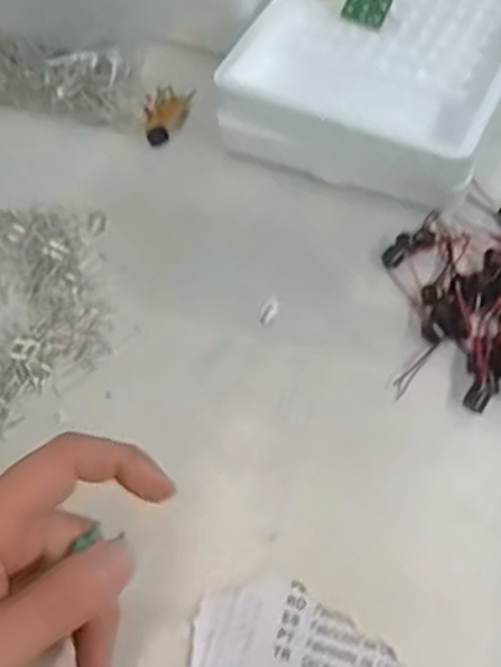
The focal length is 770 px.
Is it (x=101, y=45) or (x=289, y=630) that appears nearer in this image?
(x=289, y=630)

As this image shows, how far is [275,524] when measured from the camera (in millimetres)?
377

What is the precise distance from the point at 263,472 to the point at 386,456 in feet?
0.201

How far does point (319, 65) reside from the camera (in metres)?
0.458

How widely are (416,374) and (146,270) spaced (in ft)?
0.538

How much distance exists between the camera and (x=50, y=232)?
1.468ft

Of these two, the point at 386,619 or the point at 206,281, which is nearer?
the point at 386,619

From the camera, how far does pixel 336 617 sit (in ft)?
1.176

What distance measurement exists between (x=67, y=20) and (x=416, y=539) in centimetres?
39.0

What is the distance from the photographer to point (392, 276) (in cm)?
43.4

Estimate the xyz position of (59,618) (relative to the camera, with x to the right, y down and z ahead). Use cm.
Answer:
(-6.8, 10.1, 29.4)

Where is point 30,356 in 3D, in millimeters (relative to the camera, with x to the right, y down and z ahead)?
(-116, 11, 417)

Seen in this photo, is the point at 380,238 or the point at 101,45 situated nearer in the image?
the point at 380,238

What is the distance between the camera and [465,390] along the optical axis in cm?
39.8

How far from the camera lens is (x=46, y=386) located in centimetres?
41.1

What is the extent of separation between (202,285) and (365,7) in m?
0.205

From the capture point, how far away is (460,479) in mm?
381

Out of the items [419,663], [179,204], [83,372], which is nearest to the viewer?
[419,663]

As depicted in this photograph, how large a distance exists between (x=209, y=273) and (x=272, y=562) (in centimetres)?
16.0

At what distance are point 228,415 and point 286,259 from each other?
0.100 metres

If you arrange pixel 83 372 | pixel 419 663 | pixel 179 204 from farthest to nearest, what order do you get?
1. pixel 179 204
2. pixel 83 372
3. pixel 419 663

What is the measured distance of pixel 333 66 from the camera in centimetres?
45.7

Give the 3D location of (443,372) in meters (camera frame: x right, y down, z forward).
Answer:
(0.102, 0.020, 0.405)
